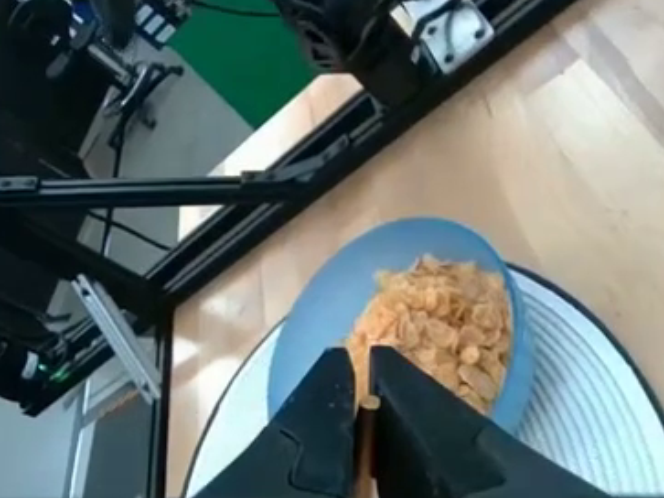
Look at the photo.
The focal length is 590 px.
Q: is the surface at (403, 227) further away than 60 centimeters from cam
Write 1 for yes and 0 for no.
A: 0
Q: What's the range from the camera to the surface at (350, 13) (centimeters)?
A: 45.2 centimeters
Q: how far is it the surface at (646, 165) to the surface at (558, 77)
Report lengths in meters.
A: 0.114 meters
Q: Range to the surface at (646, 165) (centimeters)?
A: 36.3 centimeters
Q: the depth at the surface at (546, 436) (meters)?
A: 0.316 meters
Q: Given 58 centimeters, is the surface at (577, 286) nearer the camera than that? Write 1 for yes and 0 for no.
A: 1
